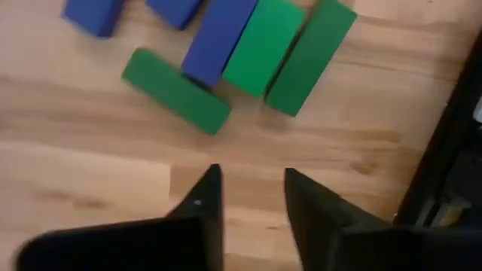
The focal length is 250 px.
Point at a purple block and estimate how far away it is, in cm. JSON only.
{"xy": [216, 38], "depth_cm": 15.5}
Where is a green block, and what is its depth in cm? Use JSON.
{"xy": [177, 90], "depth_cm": 16.8}
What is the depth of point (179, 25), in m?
0.153
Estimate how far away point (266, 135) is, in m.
0.196
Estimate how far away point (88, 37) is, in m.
0.169
